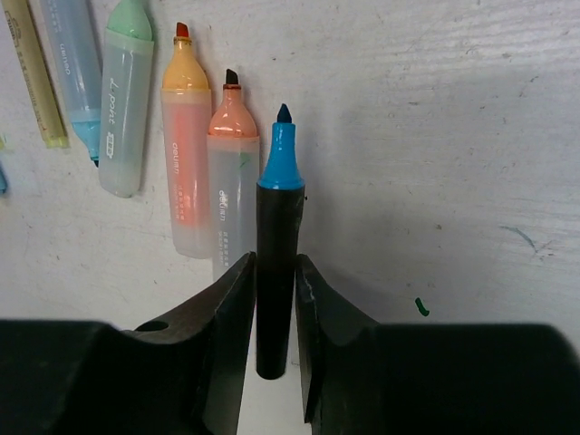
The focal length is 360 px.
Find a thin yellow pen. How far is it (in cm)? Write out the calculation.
Location: (23, 36)
Edge pixels: (25, 76), (46, 70)
Size in the image = sqrt((46 - 25)^2 + (76 - 70)^2) = 22 px
Actual size: about 1.1 cm
Depth = focal length * actual size / size in the image = 360 * 1.1 / 22 = 18.0 cm
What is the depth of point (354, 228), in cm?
14.5
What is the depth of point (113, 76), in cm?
16.0
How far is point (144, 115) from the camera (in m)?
0.170
